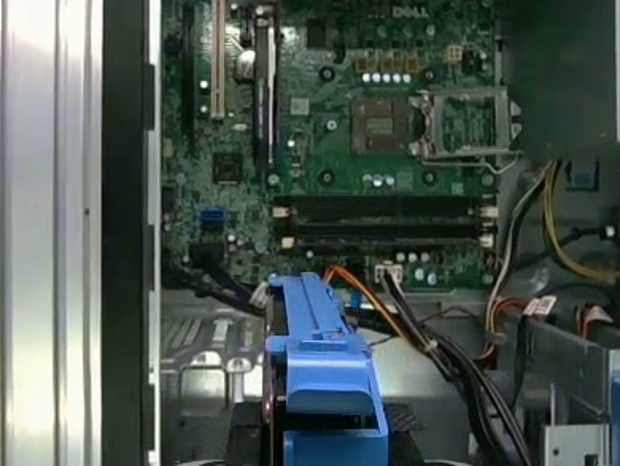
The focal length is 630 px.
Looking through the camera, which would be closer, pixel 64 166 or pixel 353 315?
pixel 353 315

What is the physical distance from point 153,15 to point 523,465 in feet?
1.04

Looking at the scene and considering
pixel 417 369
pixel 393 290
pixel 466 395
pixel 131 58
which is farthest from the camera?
pixel 417 369

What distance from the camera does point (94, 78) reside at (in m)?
0.45

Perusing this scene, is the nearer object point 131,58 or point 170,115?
point 131,58

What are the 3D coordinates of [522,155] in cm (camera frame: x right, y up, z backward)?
(14.6, 5.4, -44.0)

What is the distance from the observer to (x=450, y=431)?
1.615ft

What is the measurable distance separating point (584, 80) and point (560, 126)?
3.5 centimetres

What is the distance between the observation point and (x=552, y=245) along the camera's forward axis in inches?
17.44

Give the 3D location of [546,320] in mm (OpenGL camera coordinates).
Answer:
(143, -53, -395)

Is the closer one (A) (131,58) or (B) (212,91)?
(A) (131,58)

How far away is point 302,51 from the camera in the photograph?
0.45 metres

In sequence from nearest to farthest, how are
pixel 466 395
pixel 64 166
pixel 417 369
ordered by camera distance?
pixel 466 395 → pixel 64 166 → pixel 417 369

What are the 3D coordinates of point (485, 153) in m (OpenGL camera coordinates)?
(0.122, 0.056, -0.444)

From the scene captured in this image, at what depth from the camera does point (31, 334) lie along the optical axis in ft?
1.50

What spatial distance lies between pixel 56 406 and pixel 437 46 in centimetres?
38.5

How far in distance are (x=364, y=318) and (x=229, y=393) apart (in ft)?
0.41

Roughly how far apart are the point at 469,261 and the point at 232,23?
0.796 feet

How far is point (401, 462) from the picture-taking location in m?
0.13

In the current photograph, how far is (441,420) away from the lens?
0.49 metres

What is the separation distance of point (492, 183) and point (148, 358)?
28.4cm

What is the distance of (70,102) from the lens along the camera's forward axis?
0.45 m

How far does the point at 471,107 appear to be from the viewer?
0.46 meters
